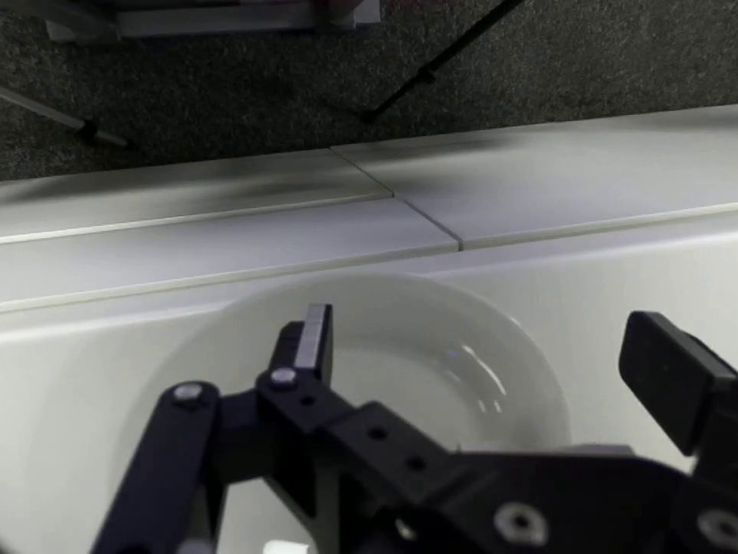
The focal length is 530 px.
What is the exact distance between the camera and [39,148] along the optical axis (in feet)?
3.29

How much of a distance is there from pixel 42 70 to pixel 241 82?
1.192ft

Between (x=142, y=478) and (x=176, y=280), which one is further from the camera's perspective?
(x=176, y=280)

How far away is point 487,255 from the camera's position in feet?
0.95

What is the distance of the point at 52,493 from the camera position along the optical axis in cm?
26.2

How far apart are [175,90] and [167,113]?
4.7cm

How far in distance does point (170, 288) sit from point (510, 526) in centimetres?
25.0

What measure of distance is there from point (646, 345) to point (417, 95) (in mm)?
1034

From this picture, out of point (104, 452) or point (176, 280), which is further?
point (176, 280)

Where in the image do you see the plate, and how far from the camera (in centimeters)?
(400, 377), 27.5 centimeters

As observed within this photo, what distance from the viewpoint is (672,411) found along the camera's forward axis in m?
0.14

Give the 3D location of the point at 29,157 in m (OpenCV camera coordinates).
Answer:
(-0.659, -0.232, 1.004)

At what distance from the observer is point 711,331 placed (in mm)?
307

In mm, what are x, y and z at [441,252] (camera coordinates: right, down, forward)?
(42, -14, 309)

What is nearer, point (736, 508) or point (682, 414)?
point (736, 508)

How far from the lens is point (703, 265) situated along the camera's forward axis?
29.4 centimetres

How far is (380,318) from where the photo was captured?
0.26m

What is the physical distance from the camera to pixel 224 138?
1.06 meters
